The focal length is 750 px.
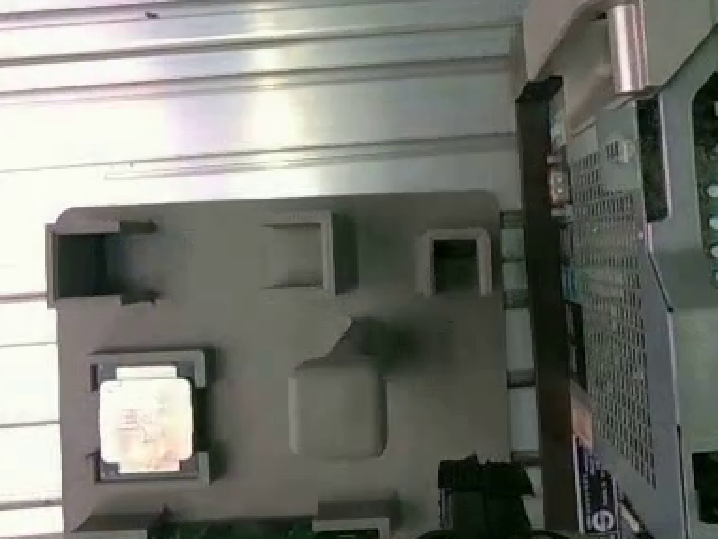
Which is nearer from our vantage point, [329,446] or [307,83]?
[329,446]

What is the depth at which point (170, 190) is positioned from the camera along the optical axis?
38.0 centimetres

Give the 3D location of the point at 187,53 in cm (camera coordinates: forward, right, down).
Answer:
(37.7, -8.6, -10.9)

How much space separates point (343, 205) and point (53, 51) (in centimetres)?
16.6

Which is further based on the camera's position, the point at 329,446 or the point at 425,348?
the point at 425,348

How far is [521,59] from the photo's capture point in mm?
323

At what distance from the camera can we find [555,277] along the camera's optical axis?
0.35 metres

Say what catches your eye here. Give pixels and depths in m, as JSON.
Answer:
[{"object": "silver chip", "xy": [145, 419], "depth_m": 0.364}]

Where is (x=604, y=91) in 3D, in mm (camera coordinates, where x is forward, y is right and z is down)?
(244, 84, -61)

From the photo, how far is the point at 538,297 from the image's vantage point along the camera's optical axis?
1.156 feet

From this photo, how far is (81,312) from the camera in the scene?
379 mm

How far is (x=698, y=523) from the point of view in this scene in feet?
0.66

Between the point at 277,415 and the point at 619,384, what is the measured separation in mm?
175

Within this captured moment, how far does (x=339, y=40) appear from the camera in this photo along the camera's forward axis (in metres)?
0.37

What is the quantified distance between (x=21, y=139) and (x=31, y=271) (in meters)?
0.07

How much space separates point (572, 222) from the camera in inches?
12.49

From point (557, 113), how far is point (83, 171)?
0.23 metres

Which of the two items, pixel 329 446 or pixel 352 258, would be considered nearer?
pixel 329 446
